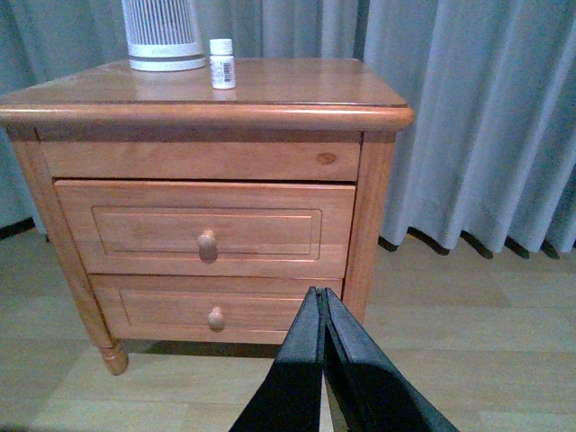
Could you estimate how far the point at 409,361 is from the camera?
2.283 feet

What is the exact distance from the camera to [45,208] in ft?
1.518

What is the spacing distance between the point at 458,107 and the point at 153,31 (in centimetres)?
66.2

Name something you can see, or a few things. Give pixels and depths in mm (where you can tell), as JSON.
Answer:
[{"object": "medicine bottle", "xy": [221, 63], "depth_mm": 439}, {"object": "nightstand", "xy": [297, 89]}]

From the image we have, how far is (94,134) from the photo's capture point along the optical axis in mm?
414

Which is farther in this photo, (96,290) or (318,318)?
(96,290)

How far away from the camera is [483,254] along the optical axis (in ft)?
3.203

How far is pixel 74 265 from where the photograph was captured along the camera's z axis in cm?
51.0

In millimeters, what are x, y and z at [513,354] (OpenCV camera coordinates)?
(452, 269, 712)

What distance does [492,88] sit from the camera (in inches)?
30.01

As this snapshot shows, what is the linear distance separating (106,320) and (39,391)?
0.208 meters

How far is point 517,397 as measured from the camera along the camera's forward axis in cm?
63.5

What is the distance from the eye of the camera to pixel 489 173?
0.902 metres

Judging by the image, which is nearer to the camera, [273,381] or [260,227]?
[273,381]

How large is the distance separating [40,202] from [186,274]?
0.686 ft

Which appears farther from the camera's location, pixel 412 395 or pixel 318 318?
pixel 318 318

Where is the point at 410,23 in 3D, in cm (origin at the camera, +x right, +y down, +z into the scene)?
(25.9, -41.5, 75.0)

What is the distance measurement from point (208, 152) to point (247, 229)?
11.2cm
